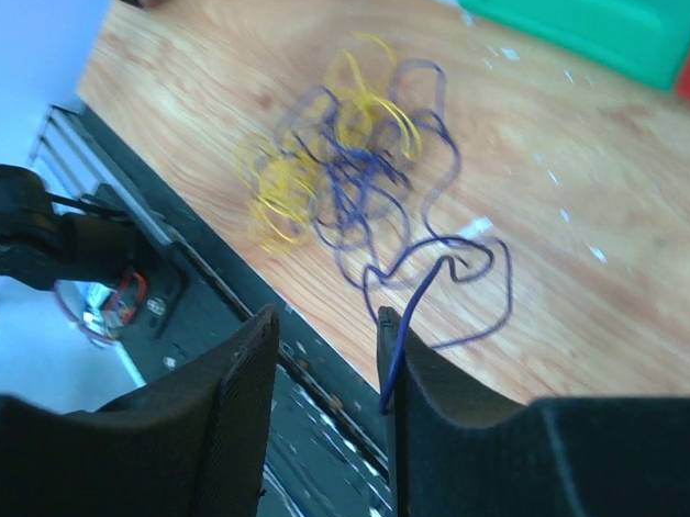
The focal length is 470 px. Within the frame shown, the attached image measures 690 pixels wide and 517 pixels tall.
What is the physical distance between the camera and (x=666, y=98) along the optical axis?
22.1 centimetres

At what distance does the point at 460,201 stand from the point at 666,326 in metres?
0.120

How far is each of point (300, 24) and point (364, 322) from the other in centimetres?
24.2

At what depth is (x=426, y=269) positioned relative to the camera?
0.930 ft

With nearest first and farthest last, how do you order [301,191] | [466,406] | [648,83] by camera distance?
[466,406], [648,83], [301,191]

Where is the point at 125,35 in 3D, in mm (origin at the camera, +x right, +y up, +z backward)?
(-252, 257, -539)

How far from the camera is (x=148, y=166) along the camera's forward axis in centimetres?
51.1

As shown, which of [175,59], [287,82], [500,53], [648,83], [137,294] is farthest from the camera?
[175,59]

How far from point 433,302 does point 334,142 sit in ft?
0.450

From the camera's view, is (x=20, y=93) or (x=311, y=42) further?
(x=20, y=93)

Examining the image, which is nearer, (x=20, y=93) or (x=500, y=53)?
(x=500, y=53)

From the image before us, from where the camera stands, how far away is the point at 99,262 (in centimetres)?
42.1

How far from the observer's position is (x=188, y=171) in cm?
43.7

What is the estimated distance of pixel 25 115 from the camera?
624 millimetres

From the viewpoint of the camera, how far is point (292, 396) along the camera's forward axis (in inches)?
13.15

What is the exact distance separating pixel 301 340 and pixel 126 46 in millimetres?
416

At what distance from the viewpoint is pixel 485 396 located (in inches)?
3.03

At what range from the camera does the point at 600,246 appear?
9.07 inches

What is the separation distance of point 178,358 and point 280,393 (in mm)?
117

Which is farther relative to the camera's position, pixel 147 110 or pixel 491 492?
pixel 147 110

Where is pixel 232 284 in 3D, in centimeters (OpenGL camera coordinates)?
(-9.6, -2.2, -40.4)

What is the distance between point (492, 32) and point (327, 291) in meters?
0.192

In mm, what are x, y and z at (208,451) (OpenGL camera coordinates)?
(-21, -30, -73)
